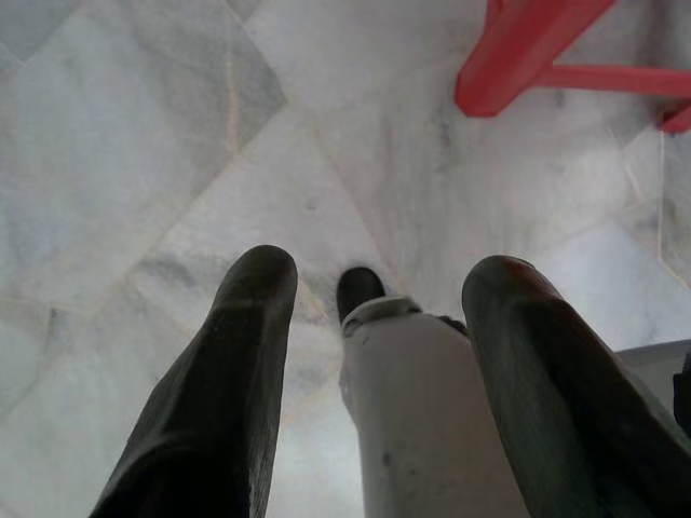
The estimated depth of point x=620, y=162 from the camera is 619 mm.
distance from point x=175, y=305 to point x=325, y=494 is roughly 359 mm
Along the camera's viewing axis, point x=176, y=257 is 637 mm out.
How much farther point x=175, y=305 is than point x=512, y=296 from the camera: 558 mm.
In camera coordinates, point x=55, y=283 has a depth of 641 mm.
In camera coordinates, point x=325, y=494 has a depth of 639 mm.
